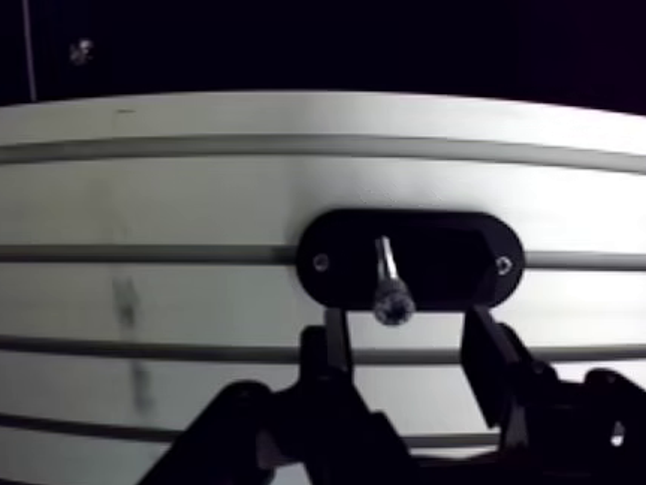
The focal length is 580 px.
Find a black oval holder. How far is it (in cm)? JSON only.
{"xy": [471, 267], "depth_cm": 24.9}
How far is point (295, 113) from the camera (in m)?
0.243
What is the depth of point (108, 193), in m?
0.255
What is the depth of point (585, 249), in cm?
25.8
